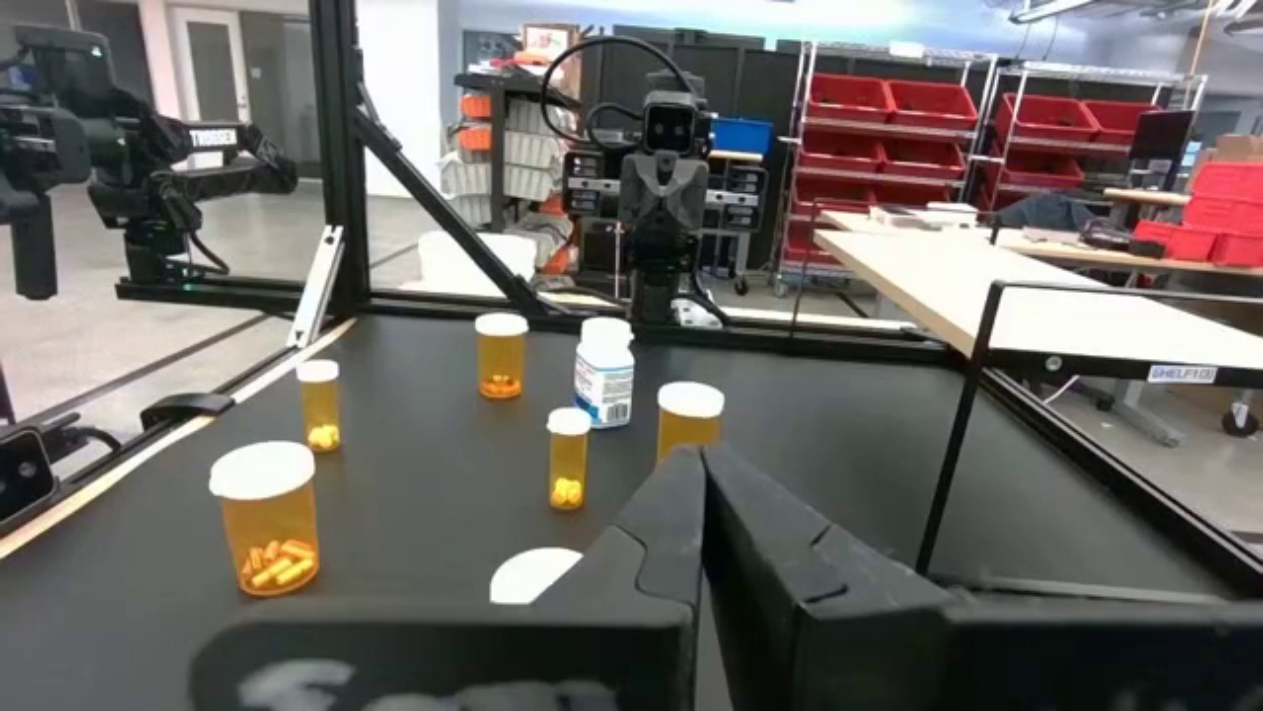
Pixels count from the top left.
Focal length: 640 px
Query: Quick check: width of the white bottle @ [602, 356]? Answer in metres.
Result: The estimated width of the white bottle @ [602, 356] is 0.047 m.
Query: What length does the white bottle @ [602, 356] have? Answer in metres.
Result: The longest visible dimension of the white bottle @ [602, 356] is 0.089 m.
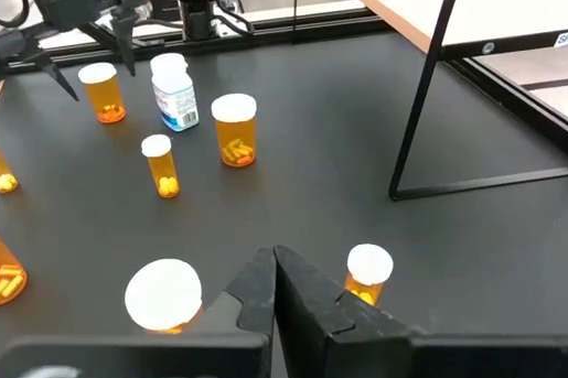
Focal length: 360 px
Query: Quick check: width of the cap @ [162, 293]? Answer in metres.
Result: The estimated width of the cap @ [162, 293] is 0.046 m.
